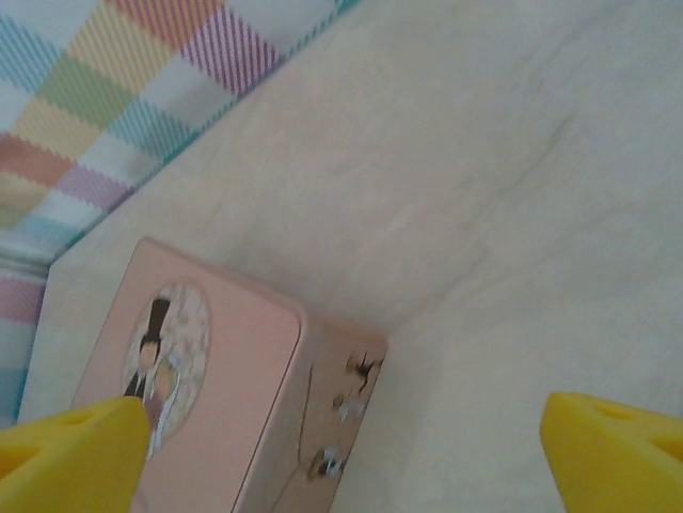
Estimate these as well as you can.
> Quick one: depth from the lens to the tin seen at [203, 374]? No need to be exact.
267 mm
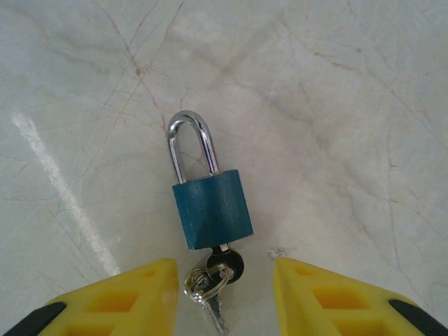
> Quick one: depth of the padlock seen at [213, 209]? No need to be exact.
94 mm
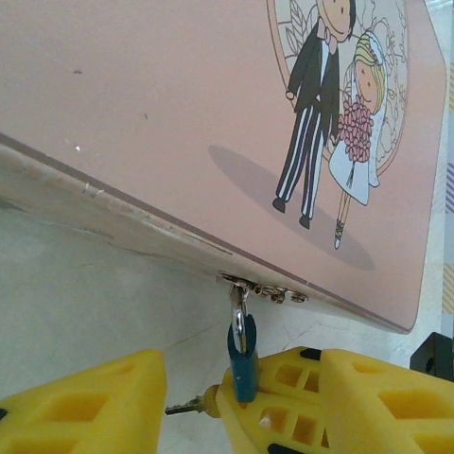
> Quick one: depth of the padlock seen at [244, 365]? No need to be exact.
143 mm
